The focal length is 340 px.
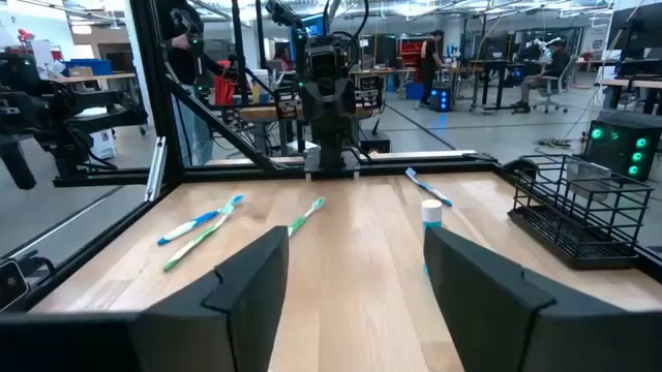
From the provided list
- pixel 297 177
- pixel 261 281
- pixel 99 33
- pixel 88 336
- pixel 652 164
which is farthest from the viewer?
pixel 99 33

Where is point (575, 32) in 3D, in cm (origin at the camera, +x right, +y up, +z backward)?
(391.7, 238.5, -526.8)

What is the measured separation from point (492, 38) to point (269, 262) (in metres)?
6.612

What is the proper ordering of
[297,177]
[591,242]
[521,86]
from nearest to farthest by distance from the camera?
[591,242]
[297,177]
[521,86]

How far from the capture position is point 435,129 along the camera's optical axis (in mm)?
5093

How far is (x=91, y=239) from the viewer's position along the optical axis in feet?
1.769

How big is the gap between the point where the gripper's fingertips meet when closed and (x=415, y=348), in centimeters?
24.5

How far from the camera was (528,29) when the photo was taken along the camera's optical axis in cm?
539.9

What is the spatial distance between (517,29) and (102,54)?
21.613ft

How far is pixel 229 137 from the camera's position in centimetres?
73.5

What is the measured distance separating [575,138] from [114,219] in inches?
203.21

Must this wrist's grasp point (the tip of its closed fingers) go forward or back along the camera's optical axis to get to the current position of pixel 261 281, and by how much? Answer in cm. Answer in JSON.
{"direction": "back", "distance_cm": 3.5}

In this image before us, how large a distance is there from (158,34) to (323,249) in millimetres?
555

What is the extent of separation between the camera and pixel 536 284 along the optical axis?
67 millimetres

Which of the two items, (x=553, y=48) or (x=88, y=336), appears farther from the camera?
(x=553, y=48)

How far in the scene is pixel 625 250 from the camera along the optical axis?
408 mm

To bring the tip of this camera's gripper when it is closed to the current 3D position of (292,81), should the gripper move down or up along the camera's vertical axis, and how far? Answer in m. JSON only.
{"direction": "up", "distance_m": 0.200}

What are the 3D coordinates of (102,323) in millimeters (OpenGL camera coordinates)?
(-23, -14, -34)

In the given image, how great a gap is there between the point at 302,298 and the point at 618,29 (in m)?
4.411

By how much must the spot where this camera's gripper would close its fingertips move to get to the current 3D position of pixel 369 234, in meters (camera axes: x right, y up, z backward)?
(0.052, -0.059, -0.402)

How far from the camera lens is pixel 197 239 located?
50.1 centimetres

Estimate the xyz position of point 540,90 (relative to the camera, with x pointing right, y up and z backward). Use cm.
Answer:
(361.4, 157.9, -568.0)

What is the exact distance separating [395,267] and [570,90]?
656.0 cm

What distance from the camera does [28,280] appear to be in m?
0.401

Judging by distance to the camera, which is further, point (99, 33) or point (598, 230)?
point (99, 33)

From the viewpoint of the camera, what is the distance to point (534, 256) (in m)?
0.434

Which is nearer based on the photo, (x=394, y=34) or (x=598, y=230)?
(x=598, y=230)
